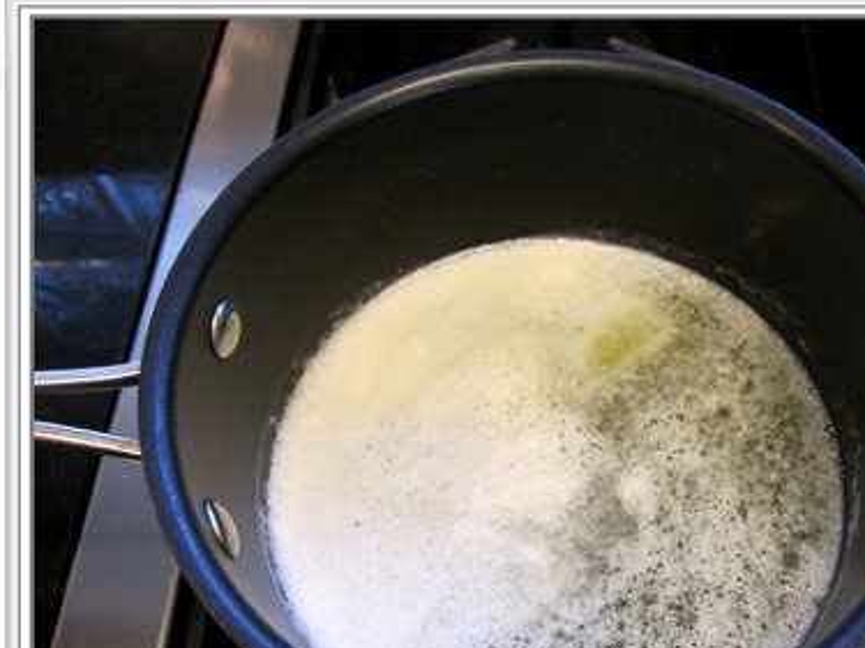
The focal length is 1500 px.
Camera-to-saucepan handle range (centimetres)? Tell me briefly.
Maybe 34.7 cm.
In the real world, how wide is the saucepan handle (centimetres)? Tell me briefly.
2.6 cm, roughly.
camera to the melting butter located at x=552, y=492 distance pls
Use centimetres. Tell me briefly.
Roughly 40.5 cm.
